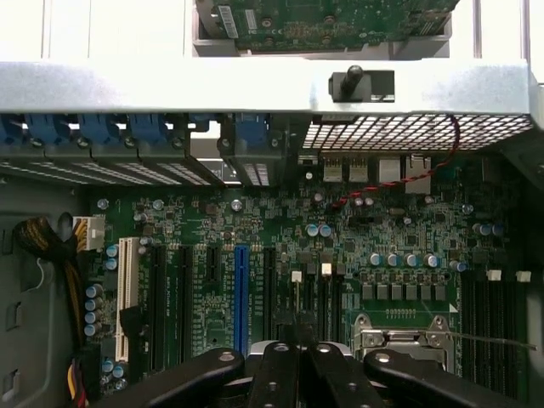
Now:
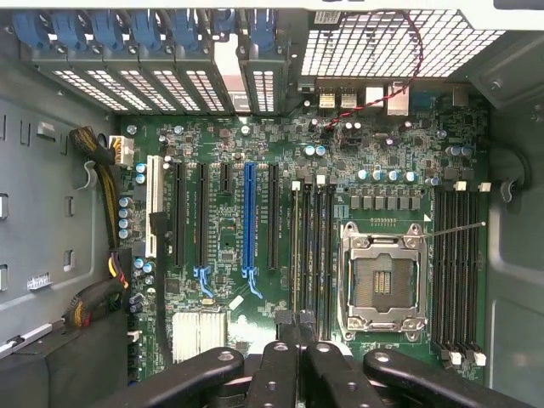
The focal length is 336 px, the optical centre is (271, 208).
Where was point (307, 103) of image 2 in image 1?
[309, 175]
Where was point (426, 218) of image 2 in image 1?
[452, 309]
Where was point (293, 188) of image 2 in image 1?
[293, 279]
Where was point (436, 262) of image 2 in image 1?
[466, 363]
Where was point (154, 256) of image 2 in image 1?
[125, 360]
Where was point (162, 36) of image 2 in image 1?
[121, 126]
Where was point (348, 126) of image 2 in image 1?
[358, 202]
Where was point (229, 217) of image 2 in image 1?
[218, 308]
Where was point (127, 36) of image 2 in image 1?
[76, 127]
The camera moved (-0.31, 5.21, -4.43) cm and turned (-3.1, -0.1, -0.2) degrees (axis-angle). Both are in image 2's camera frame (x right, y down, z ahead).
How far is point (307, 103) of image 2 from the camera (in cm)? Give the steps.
In image 1: (309, 175)
Lens distortion: small
With the camera's turn undone = (309, 175) rotated by (3.1, 0.1, 0.2) degrees = (310, 157)
Parallax in y = 157 − 103 = 54 px
Pixels from centre = 157 − 208 = -51 px
Depth = (focal length × move down − pixels from centre × move ahead) ÷ parallax = (336 × 5.21 − (-51) × (-4.43)) ÷ 54 = (1750.56 − 225.93) ÷ 54 = 1524.63 ÷ 54 = 28.2 cm
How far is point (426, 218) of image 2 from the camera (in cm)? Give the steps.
In image 1: (452, 309)
Lens distortion: small
With the camera's turn undone = (452, 309) rotated by (3.1, 0.1, 0.2) degrees = (450, 290)
Parallax in y = 290 − 218 = 72 px
Pixels from centre = 290 − 208 = 82 px
Depth = (focal length × move down − pixels from centre × move ahead) ÷ parallax = (336 × 5.21 − 82 × (-4.43)) ÷ 72 = (1750.56 − (-363.26)) ÷ 72 = 2113.82 ÷ 72 = 29.4 cm
